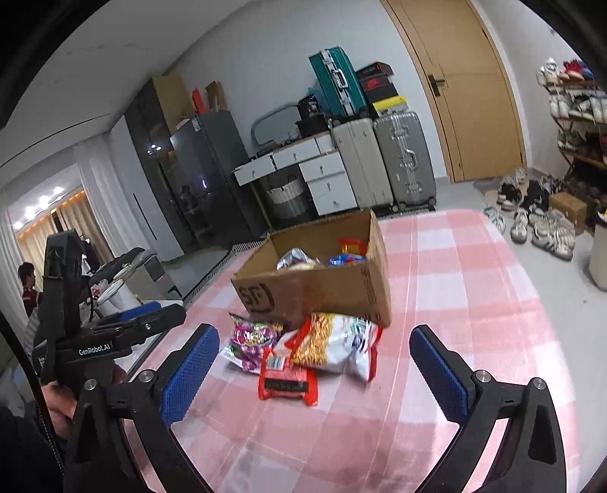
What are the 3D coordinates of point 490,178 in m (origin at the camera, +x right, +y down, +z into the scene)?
(2.051, -0.970, 2.003)

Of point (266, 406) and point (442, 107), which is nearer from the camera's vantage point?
point (266, 406)

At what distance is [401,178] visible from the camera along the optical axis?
1.977m

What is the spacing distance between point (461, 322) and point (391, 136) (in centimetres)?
200.1

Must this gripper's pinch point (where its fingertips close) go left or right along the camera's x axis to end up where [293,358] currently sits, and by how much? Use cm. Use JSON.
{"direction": "left", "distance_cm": 2.7}

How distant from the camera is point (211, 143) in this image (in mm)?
2250

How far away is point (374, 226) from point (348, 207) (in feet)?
6.847

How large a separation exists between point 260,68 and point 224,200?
1.785 metres

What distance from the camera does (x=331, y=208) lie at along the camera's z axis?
245.1 cm

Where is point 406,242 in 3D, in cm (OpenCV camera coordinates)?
(21.9, -4.7, 52.2)

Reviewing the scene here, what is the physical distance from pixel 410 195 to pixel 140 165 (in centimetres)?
380.3

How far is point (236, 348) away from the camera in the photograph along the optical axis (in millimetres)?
341

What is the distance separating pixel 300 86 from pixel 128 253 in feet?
8.752

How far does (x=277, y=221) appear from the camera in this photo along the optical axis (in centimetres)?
282.8

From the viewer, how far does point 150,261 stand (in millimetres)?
1930

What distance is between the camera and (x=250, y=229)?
2.801 meters

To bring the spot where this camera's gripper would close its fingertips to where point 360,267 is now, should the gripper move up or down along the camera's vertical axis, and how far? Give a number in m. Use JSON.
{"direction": "up", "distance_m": 0.030}

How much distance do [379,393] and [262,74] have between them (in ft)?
10.460

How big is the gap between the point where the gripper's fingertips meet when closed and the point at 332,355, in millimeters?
155

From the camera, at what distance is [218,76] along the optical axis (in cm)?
221.9

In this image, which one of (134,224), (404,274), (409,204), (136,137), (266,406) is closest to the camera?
(266,406)

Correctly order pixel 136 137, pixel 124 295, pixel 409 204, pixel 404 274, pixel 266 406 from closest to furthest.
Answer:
pixel 266 406 → pixel 404 274 → pixel 124 295 → pixel 409 204 → pixel 136 137

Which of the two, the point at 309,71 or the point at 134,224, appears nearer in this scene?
the point at 309,71

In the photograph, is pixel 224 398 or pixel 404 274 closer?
pixel 224 398

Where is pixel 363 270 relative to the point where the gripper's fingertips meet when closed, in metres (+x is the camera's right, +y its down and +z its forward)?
(0.061, -0.026, 0.160)

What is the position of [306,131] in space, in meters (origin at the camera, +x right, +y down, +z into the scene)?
(-0.083, -1.342, 2.114)

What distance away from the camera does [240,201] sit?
2647 millimetres
